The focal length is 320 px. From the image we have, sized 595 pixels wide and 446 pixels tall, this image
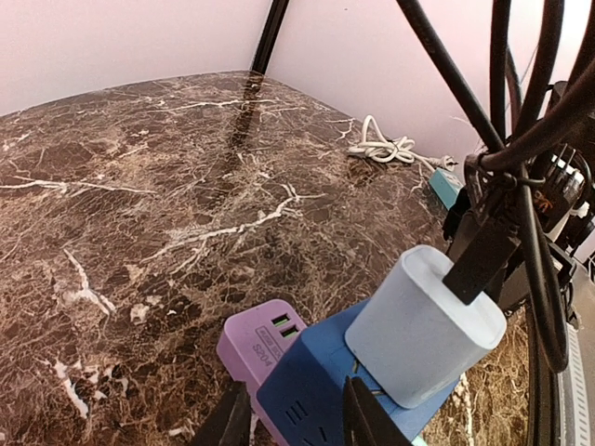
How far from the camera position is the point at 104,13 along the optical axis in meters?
0.37

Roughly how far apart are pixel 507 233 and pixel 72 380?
8.53 inches

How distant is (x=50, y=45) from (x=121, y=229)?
35.4 centimetres

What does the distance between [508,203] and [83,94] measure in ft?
1.77

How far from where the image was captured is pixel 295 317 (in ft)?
0.65

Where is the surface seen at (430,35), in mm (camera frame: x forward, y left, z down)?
(63, -34, -46)

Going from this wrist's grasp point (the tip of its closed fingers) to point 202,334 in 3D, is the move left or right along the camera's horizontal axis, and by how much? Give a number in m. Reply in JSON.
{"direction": "left", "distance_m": 0.060}

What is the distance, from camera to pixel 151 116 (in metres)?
0.40

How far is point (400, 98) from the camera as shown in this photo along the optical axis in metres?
0.68

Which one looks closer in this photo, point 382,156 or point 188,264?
point 188,264

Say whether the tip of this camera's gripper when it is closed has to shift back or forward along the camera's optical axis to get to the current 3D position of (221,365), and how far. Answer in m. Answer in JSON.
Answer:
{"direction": "forward", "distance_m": 0.092}

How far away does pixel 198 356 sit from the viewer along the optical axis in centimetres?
18.4

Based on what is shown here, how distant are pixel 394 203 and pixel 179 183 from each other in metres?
0.28

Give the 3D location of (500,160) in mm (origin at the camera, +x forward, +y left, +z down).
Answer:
(65, -51, -16)

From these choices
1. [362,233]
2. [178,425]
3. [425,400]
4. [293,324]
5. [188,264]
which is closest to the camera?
[425,400]

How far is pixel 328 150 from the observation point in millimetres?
484

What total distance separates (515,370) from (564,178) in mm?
252

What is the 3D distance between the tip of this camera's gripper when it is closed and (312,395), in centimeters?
2.1

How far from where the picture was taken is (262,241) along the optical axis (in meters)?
0.28

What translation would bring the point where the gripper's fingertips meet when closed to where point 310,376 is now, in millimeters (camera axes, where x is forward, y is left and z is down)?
(17, -5, 2)

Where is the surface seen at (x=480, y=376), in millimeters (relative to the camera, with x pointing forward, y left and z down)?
(233, -175, 140)

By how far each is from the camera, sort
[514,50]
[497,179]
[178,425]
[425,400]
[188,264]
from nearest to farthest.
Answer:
1. [497,179]
2. [425,400]
3. [178,425]
4. [188,264]
5. [514,50]

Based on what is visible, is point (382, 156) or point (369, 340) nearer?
point (369, 340)

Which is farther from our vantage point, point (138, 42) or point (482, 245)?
point (138, 42)

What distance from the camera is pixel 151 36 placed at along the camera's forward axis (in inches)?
18.75

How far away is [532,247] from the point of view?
2.62 inches

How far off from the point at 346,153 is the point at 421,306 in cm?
43.6
